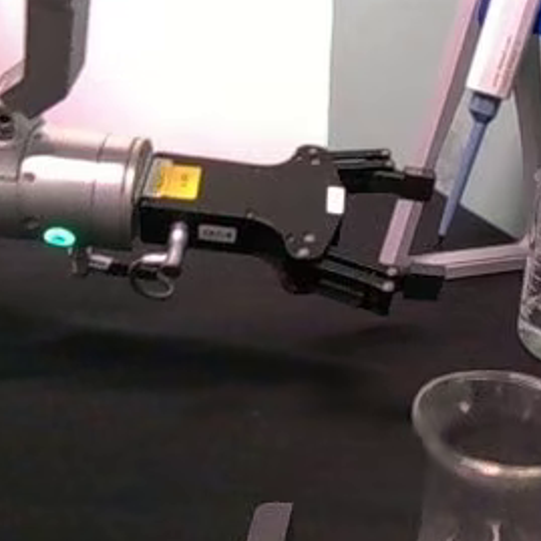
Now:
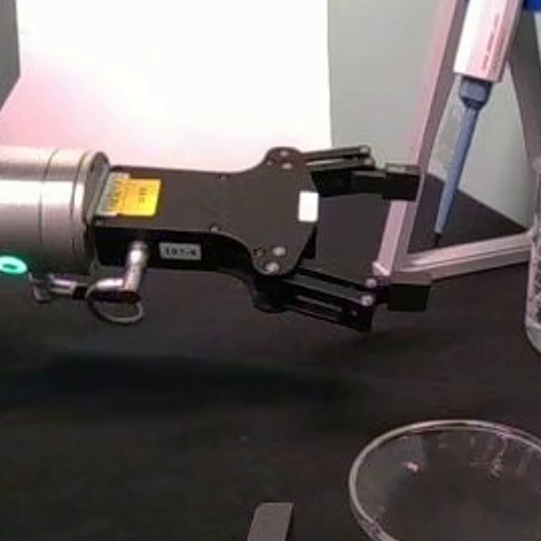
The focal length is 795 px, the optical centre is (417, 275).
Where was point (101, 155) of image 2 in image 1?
[148, 142]
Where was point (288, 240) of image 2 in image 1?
[318, 229]
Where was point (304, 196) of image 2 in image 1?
[332, 190]
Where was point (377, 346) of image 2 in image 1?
[378, 338]
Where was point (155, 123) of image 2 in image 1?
[158, 120]
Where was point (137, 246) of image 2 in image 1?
[179, 226]
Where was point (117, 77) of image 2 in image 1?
[124, 73]
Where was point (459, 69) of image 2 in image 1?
[471, 84]
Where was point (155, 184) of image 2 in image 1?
[197, 171]
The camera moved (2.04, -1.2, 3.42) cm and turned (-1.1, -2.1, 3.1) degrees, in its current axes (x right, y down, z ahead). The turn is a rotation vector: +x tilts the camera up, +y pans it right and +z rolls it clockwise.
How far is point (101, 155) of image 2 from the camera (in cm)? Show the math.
Match in image 1: (148, 142)
Lens distortion: small
With the camera's turn undone = (148, 142) rotated by (1.1, 2.1, -3.1) degrees = (172, 142)
Shift in x = 172 - 101 = 71 px
Pixels from centre = 172 - 417 = -245 px
Depth = (focal length * move right - pixels from centre * move ahead) / shift = (795 * 2.04 - (-245) * 3.42) / 71 = (1621.8 - (-837.9)) / 71 = 2459.7 / 71 = 34.6 cm
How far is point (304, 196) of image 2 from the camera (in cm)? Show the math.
Match in image 1: (332, 190)
Lens distortion: small
With the camera's turn undone = (332, 190) rotated by (1.1, 2.1, -3.1) degrees = (356, 179)
Shift in x = 356 - 304 = 52 px
Pixels from centre = 356 - 417 = -61 px
Depth = (focal length * move right - pixels from centre * move ahead) / shift = (795 * 2.04 - (-61) * 3.42) / 52 = (1621.8 - (-208.62)) / 52 = 1830.42 / 52 = 35.2 cm
